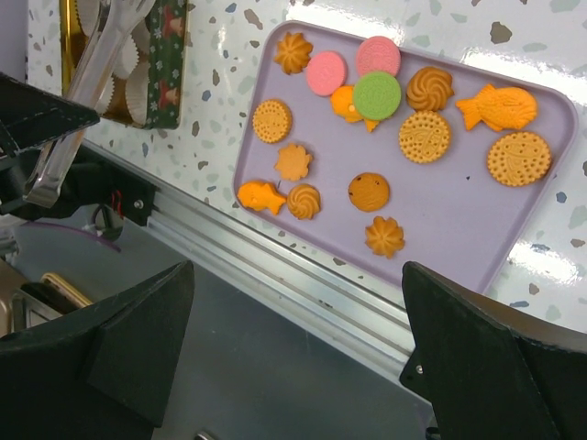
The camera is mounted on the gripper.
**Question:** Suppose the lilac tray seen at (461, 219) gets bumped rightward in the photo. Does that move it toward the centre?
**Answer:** no

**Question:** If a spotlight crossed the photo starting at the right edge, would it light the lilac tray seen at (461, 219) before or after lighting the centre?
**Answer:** before

